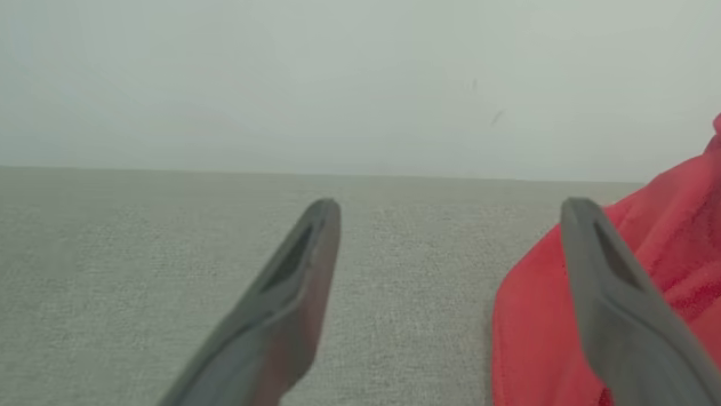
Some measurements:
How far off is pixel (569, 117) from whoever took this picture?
about 614 mm

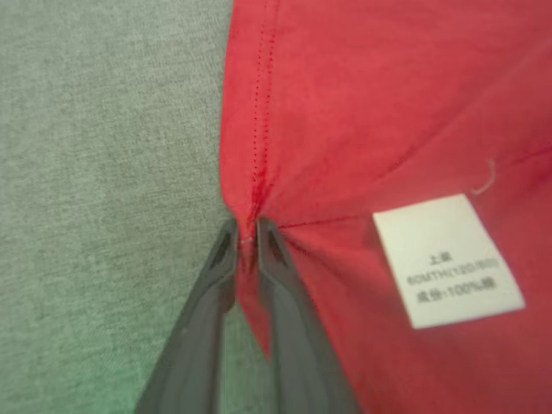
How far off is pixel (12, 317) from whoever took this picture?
about 79 mm

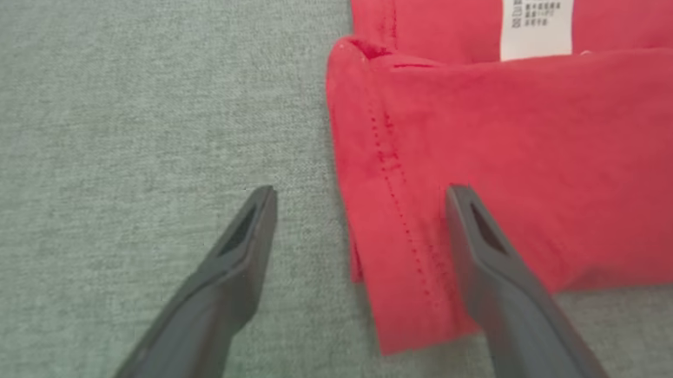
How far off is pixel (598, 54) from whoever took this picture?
about 135 mm

